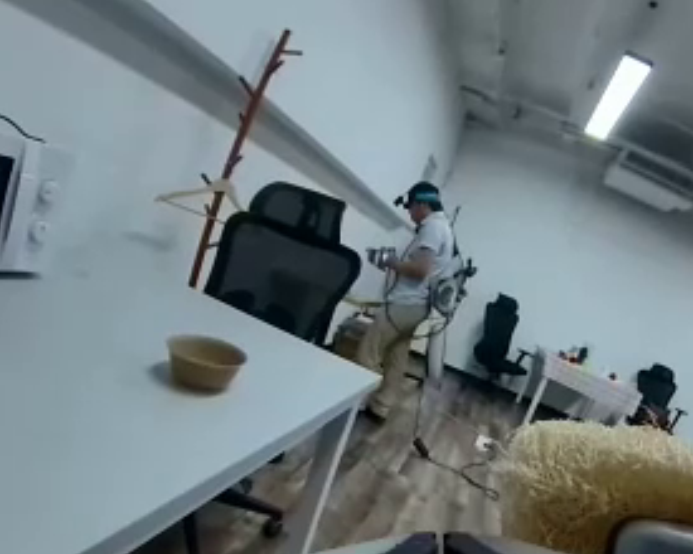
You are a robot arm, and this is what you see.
Looking through the camera, point x=386, y=426 is about 2.34 m away.
Point x=396, y=421 has a depth from the camera of 2.45 m.
Point x=215, y=200 sits 1.52 m from the camera.
The estimated depth of point x=543, y=220 from the camera is 4.10 m.
Between point x=588, y=243 and point x=258, y=293, the greater distance from the camera belongs to point x=588, y=243.
Measured point to point, point x=396, y=421 and point x=543, y=220 are 3.07 m apart.
